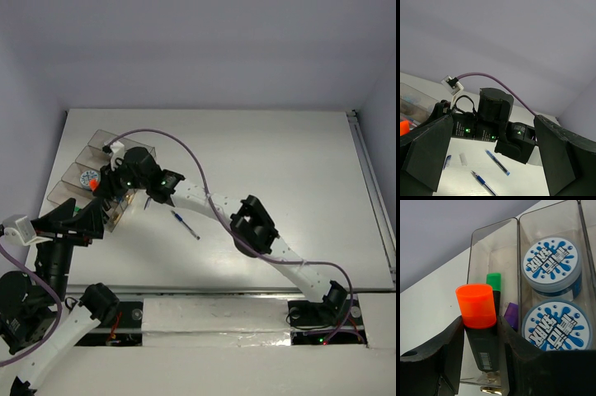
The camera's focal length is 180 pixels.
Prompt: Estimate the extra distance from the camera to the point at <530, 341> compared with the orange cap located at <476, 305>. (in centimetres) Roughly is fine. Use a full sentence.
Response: The depth of the point at <530, 341> exceeds that of the orange cap located at <476, 305> by 5 centimeters.

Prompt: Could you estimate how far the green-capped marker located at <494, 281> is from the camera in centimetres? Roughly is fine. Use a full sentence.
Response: The green-capped marker located at <494, 281> has a depth from the camera of 28 centimeters.

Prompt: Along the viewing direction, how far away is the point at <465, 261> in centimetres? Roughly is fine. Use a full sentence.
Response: The z-distance from the camera to the point at <465, 261> is 35 centimeters.

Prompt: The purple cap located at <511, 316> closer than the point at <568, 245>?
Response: nope

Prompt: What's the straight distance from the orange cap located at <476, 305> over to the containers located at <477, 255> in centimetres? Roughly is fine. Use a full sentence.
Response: The estimated distance from the containers located at <477, 255> to the orange cap located at <476, 305> is 19 centimeters.

